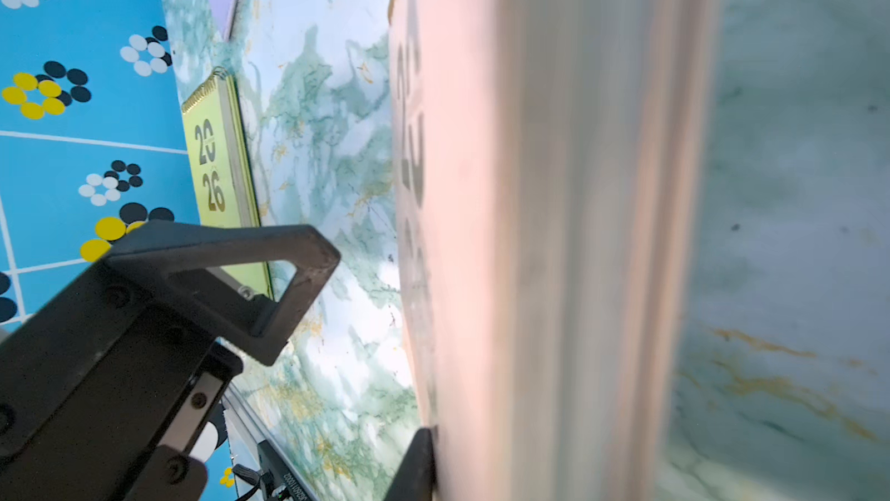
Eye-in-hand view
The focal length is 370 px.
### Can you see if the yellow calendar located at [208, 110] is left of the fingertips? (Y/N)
Y

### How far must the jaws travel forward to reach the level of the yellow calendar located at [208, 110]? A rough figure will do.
11 in

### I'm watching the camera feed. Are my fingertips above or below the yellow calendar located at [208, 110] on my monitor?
below

